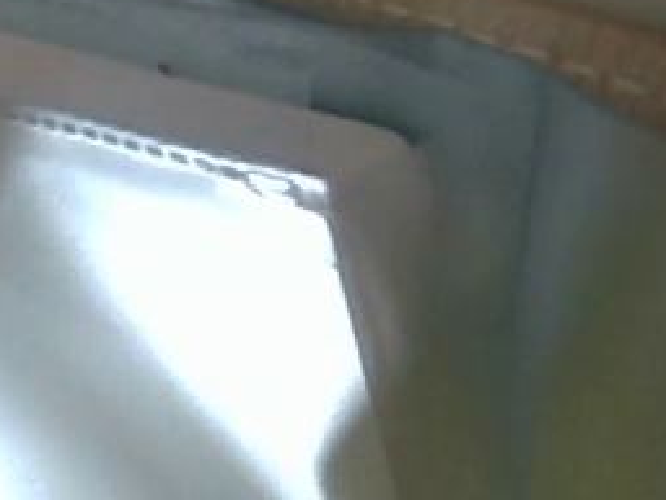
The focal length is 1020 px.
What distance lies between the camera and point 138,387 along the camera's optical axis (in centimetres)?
8.7

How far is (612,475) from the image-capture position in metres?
0.07

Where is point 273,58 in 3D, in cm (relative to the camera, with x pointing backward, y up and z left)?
(-6.4, 1.2, 0.4)

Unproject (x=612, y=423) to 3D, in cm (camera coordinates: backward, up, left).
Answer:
(-6.5, -1.1, -1.7)

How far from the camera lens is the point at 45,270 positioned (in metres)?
0.08

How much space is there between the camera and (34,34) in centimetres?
7.2

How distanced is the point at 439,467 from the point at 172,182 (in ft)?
0.09

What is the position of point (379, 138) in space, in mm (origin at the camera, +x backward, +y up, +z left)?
(-62, 7, -3)

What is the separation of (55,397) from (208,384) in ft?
0.07

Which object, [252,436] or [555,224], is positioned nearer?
[555,224]

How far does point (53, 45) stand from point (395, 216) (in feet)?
0.09

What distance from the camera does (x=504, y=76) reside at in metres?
0.06

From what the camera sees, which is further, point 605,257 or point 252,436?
point 252,436

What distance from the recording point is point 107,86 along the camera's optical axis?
70 mm

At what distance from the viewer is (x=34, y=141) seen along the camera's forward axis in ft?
0.25

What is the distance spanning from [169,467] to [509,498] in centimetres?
3.3

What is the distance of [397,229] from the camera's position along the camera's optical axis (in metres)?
0.07

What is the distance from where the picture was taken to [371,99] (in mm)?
62

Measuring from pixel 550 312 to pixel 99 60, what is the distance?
35 mm
